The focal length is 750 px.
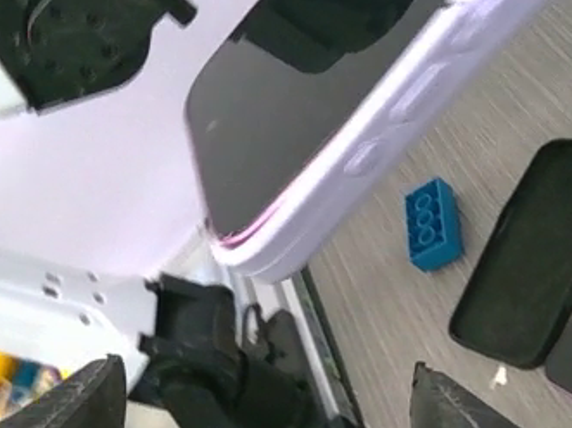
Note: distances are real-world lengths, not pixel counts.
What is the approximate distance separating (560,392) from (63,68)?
309 mm

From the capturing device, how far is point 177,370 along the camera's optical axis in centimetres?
46.3

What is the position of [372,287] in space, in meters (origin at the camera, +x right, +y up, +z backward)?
(0.066, -0.058, -0.576)

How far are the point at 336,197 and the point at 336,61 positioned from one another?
0.026 m

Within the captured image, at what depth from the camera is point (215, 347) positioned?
18.64 inches

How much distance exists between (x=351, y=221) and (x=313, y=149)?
0.514m

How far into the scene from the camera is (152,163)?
2.540ft

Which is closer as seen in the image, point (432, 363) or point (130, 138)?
point (432, 363)

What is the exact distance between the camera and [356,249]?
0.616 metres

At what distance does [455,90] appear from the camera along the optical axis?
0.124m

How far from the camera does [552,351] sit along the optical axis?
1.386 feet

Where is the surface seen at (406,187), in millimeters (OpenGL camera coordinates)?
(97, 20, -608)

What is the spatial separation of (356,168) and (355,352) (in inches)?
17.41

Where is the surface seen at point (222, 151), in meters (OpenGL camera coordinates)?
(-0.013, 0.013, -0.157)

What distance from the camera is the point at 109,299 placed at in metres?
0.462

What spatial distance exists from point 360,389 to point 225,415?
0.335 feet

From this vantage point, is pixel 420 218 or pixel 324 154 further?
pixel 420 218

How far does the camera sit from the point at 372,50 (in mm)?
129

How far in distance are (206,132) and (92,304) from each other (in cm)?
31.0

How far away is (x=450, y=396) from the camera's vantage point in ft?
0.387

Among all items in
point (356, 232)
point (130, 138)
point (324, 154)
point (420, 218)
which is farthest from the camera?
point (130, 138)

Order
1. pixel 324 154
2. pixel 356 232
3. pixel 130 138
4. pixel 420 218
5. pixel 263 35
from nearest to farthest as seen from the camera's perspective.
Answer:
1. pixel 324 154
2. pixel 263 35
3. pixel 420 218
4. pixel 356 232
5. pixel 130 138

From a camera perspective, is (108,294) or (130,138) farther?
(130,138)
